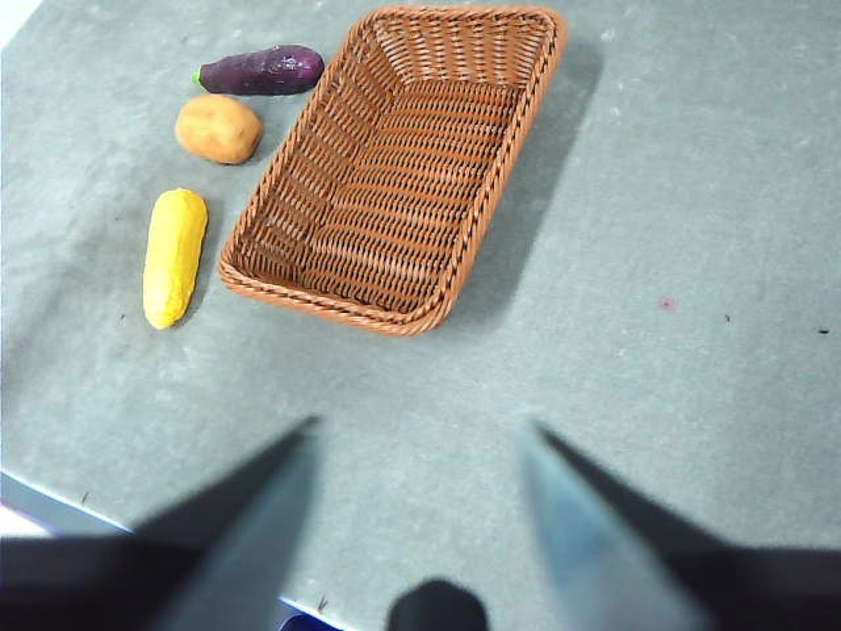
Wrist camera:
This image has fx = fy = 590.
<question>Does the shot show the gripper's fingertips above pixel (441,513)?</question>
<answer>Yes.</answer>
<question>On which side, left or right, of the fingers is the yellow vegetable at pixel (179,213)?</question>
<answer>Left.</answer>
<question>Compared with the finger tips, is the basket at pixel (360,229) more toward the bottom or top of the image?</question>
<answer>Top.</answer>
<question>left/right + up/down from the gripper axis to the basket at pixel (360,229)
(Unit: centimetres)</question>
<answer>5.6 cm left and 3.8 cm down.</answer>
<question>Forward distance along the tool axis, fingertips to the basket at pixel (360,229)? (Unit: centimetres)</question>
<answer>About 35.8 cm.</answer>
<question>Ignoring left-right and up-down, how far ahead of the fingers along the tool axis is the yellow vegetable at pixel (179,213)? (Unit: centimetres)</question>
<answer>About 39.1 cm.</answer>
